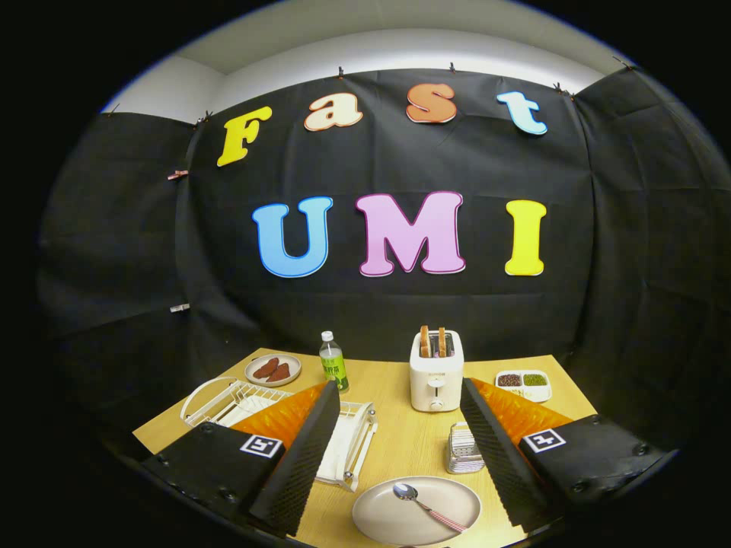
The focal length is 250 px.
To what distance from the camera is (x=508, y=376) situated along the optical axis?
1.824 ft

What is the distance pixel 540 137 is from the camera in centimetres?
64.2

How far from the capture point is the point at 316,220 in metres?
0.82

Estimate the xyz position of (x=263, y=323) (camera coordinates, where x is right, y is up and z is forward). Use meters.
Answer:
(-0.425, -0.225, 0.944)

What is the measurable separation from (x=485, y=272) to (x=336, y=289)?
50.6 cm

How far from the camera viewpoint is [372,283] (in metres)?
0.82

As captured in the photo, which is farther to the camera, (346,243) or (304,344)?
(304,344)

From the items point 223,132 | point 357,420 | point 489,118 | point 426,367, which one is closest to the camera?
point 357,420

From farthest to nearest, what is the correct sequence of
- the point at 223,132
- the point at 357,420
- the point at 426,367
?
1. the point at 223,132
2. the point at 426,367
3. the point at 357,420

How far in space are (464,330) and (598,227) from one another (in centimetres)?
73.7

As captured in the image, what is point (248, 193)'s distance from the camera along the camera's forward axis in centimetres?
85.1

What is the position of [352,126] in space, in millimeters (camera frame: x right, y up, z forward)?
(-67, 602, 744)

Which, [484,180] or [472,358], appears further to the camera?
[472,358]

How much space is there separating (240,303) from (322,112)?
92.1cm

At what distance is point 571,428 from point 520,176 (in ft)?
3.00

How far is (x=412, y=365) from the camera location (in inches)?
19.35

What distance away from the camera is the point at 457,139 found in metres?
0.70

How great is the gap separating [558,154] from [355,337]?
113.4 cm

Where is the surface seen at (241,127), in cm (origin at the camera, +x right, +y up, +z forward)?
(-59.0, 74.6, 81.8)

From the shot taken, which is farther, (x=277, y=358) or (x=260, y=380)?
(x=277, y=358)

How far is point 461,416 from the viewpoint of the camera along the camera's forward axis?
1.498ft

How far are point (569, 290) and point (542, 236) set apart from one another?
0.902 feet

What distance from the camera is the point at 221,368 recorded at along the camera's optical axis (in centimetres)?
97.1
